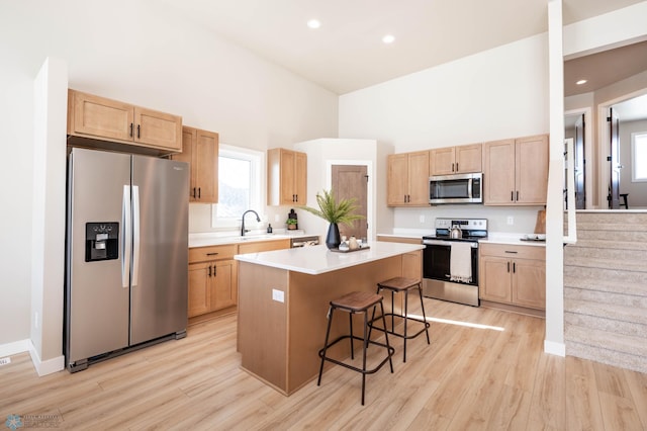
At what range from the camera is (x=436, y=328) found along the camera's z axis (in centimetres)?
343

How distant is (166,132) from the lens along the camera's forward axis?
3.23 meters

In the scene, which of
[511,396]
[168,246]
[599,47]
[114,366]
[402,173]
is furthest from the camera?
[402,173]

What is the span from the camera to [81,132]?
105 inches

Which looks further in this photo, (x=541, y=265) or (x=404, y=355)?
(x=541, y=265)

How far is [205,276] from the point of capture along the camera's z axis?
11.4 feet

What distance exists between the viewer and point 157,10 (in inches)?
143

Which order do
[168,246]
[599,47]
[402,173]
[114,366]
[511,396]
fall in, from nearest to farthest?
[511,396] < [114,366] < [168,246] < [599,47] < [402,173]

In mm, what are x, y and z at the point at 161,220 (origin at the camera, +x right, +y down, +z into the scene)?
(-1561, 44, 2936)

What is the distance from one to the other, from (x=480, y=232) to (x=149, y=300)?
4.40m

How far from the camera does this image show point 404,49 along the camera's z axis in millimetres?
4602

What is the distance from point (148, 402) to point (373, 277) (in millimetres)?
2083

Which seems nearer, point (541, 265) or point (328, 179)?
point (541, 265)

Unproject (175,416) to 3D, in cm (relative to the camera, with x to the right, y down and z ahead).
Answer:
(-93, 126, 191)

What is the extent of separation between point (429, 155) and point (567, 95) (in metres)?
3.55

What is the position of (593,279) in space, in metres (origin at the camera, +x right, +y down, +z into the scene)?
(2.94, 0.70, 3.32)

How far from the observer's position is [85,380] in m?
2.31

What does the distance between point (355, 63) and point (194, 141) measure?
297 cm

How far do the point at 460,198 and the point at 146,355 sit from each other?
14.2 ft

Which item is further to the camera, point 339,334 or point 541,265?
point 541,265

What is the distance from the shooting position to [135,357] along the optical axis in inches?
106

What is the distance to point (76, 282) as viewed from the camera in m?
2.46

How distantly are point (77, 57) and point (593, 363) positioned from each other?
5.62 m
